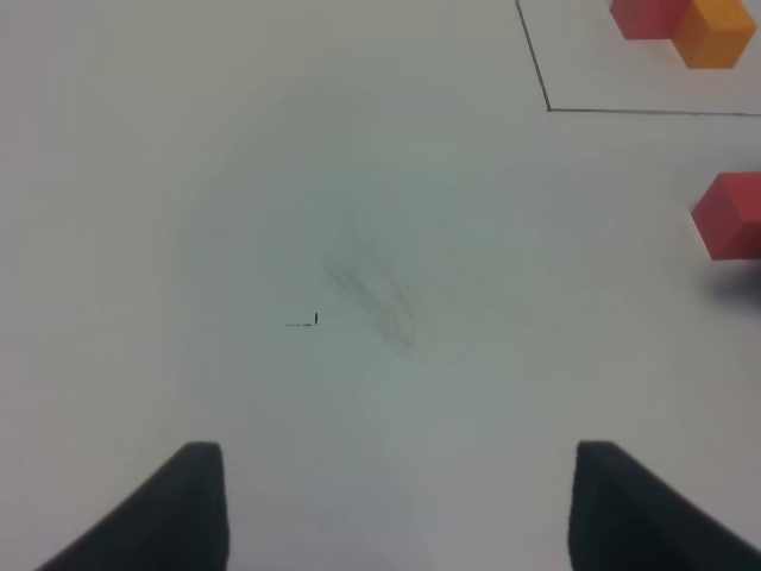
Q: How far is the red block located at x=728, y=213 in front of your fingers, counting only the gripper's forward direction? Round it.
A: Still 13 inches.
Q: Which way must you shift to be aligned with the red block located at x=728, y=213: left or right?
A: I'd say right.
